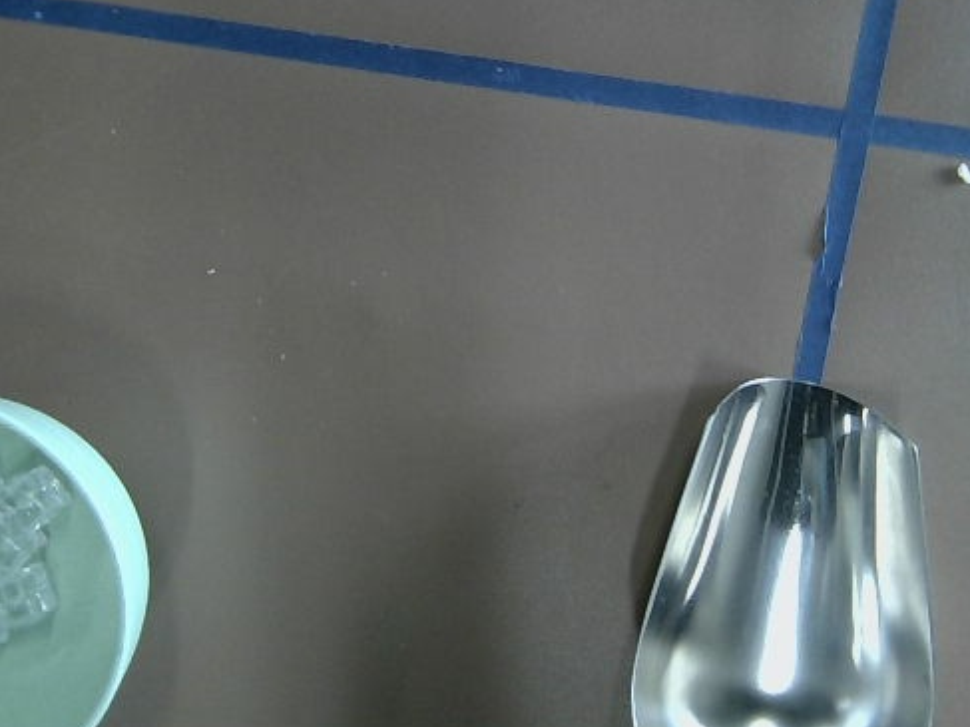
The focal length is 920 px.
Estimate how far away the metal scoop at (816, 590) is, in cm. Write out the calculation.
True span ≈ 9.2 cm
Opposite edges: (654, 590), (927, 590)
Apparent span = 927 - 654 = 273 px
Depth = focal length * true span / apparent span = 920 * 9.2 / 273 = 31.0 cm
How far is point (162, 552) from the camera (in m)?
0.344
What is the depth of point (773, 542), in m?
0.310
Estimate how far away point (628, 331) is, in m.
0.325
